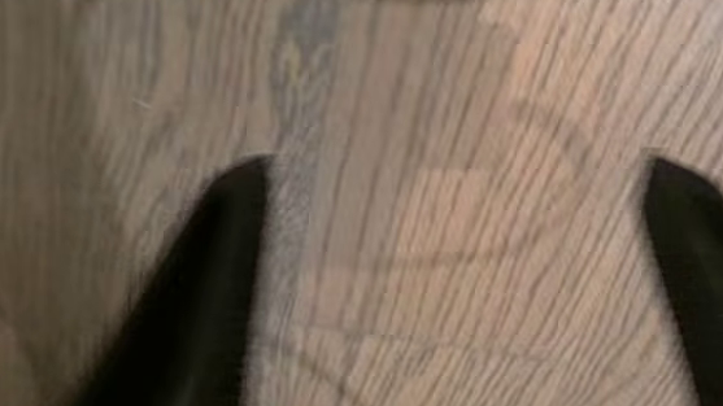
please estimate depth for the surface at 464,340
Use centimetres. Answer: 36.8 centimetres or so.
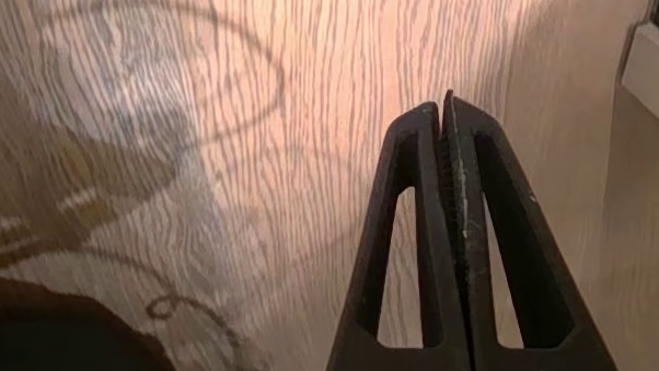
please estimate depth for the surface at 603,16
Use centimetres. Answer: 55.5 centimetres or so.
